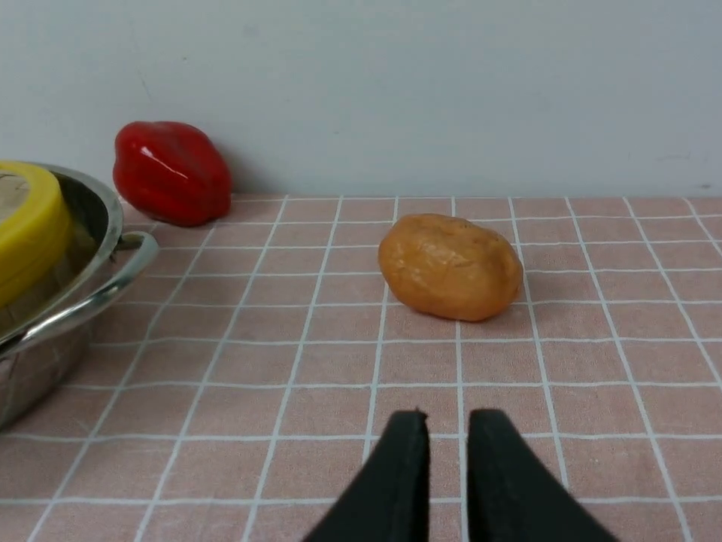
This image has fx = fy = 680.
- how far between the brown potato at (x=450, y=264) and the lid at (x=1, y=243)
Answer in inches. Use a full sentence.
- From the brown potato at (x=450, y=264) to the lid at (x=1, y=243) it is 8.1 in.
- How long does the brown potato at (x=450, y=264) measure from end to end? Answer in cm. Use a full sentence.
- The maximum extent of the brown potato at (x=450, y=264) is roughly 8.4 cm.
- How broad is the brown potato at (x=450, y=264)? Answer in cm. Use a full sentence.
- Measured across, the brown potato at (x=450, y=264) comes to 5.6 cm.
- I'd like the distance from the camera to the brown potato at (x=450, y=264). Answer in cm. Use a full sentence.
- The range from the camera to the brown potato at (x=450, y=264) is 36.4 cm.
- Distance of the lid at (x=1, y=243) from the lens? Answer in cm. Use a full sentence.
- Along the camera's viewing axis, the lid at (x=1, y=243) is 29.3 cm out.
